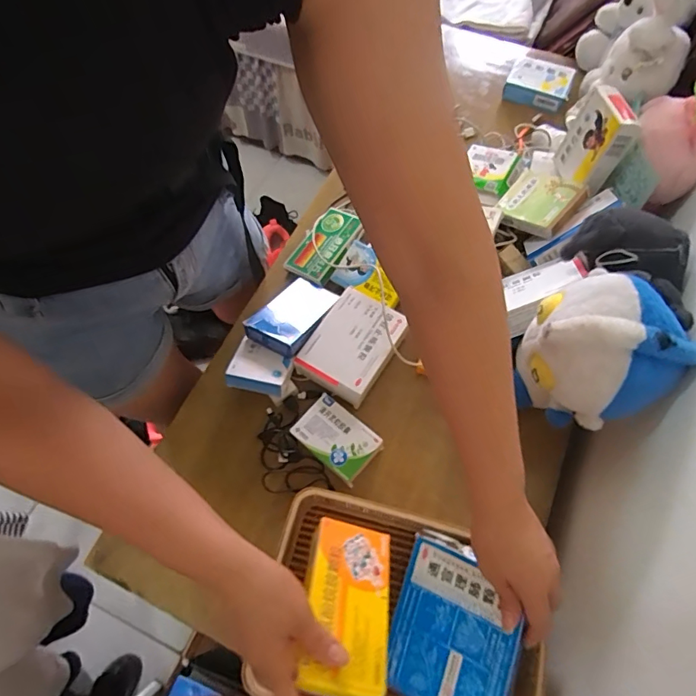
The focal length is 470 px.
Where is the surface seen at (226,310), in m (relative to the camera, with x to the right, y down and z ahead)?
(-0.224, -0.068, 0.868)

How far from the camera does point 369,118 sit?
0.257m

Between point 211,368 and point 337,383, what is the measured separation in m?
0.191

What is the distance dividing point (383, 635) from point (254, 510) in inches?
8.84

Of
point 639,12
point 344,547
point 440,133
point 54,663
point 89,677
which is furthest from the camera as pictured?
point 89,677

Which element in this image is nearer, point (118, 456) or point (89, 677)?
point (118, 456)

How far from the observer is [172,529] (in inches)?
13.74

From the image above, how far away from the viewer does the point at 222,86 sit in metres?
0.446

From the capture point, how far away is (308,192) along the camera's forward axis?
167.7cm

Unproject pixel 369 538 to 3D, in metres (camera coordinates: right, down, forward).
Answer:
(0.022, 0.192, 0.474)

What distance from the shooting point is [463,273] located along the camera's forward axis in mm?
329

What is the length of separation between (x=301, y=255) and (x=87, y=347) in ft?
1.054

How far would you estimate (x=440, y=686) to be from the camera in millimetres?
435

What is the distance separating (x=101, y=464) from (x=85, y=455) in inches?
0.51

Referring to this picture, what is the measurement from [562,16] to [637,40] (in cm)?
42.5

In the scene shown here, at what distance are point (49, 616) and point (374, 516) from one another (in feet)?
1.423

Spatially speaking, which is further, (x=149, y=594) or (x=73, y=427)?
(x=149, y=594)

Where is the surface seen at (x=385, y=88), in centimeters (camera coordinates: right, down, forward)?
(1.9, -13.4, 24.3)

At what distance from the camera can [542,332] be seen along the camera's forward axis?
481mm

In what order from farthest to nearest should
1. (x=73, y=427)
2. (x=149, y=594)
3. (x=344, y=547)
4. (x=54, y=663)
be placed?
1. (x=54, y=663)
2. (x=149, y=594)
3. (x=344, y=547)
4. (x=73, y=427)

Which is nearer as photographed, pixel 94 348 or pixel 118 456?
pixel 118 456

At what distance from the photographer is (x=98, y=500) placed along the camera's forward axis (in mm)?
333

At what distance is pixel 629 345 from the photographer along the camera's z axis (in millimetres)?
430
